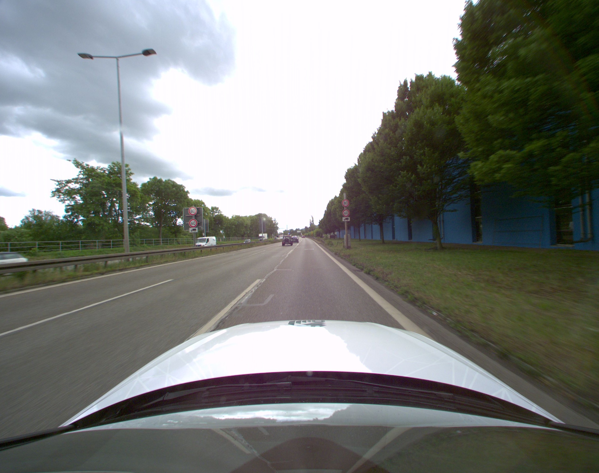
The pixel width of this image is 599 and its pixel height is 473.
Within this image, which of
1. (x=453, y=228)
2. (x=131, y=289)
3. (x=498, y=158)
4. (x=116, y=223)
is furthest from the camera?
(x=116, y=223)

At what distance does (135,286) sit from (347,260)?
10.6 metres

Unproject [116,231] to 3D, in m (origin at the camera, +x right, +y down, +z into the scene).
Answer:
(-30.95, -0.66, 37.09)

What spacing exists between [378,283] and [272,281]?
3.55 meters

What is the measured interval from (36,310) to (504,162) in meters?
12.1

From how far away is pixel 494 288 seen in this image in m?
5.43

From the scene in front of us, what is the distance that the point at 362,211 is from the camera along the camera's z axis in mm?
27855

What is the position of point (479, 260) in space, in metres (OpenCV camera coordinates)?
(7.63, 1.10, 9.72)

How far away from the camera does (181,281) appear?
776 centimetres

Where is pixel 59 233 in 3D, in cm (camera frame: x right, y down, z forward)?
(-3347, -25, 3069)

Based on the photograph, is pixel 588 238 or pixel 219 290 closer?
pixel 219 290

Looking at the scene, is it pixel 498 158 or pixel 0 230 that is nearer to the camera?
pixel 498 158

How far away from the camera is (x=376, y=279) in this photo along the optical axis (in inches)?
320

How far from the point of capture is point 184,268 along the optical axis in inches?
437

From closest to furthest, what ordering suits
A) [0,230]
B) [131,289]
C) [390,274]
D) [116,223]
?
[131,289] → [390,274] → [0,230] → [116,223]

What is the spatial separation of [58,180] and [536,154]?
46007 millimetres

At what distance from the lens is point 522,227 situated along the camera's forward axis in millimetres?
15800

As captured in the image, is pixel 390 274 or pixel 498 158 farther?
pixel 390 274

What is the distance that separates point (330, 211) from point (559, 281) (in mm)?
60234

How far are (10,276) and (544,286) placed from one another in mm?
15318

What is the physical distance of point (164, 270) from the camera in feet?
35.5

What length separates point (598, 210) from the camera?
11.6m

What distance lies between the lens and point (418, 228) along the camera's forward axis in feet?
101
